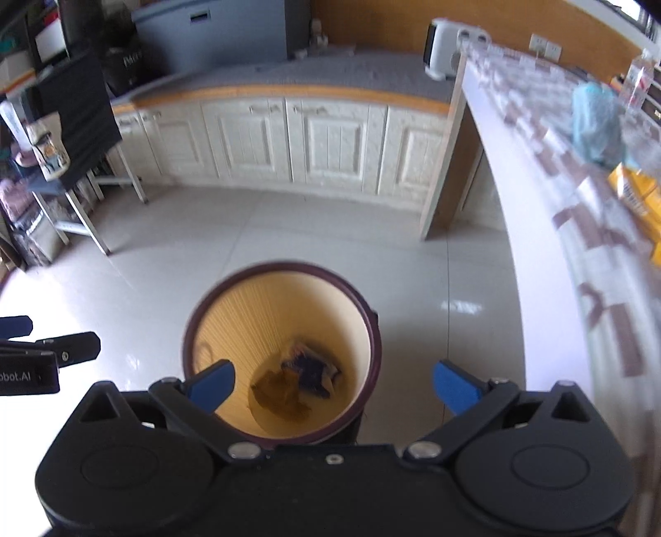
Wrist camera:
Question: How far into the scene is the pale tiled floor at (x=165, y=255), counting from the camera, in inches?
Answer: 44 inches, roughly.

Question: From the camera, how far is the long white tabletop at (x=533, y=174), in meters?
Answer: Its depth is about 0.21 meters.

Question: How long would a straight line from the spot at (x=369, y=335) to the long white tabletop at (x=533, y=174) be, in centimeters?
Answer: They're about 26 centimeters apart.

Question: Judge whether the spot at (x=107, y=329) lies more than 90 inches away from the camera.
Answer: Nope

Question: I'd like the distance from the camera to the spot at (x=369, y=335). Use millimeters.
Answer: 381 millimeters or so.

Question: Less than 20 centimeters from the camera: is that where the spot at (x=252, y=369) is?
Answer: Nope

